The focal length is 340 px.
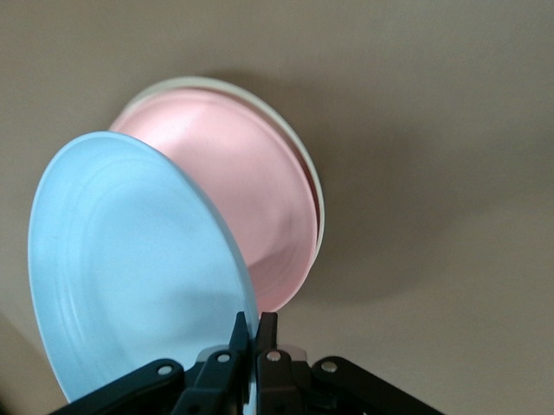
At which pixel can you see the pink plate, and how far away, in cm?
[243, 181], 26.1 cm

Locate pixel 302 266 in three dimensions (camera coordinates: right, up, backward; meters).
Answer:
(0.019, -0.047, -0.270)

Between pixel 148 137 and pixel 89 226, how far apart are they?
0.302 ft

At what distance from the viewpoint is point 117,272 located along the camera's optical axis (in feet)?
0.73

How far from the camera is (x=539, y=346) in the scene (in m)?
0.26

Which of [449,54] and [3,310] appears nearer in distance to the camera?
[449,54]

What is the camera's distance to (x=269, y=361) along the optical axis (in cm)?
11.4

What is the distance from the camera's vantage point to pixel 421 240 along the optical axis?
0.852ft

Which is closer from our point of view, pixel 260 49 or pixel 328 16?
pixel 328 16

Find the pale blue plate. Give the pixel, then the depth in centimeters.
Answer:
(131, 269), 21.6 centimeters

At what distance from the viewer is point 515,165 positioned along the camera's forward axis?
22.0cm

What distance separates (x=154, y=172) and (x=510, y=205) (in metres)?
0.23

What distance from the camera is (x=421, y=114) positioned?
0.23m

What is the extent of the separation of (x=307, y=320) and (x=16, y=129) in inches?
14.38

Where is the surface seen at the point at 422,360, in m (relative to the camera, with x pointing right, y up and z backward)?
(0.127, -0.135, -0.293)

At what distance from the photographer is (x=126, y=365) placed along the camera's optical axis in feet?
0.75

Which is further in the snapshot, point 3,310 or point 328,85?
point 3,310

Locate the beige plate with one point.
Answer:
(201,82)

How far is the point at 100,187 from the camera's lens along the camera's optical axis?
0.20m

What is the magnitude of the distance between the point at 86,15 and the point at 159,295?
0.24 m
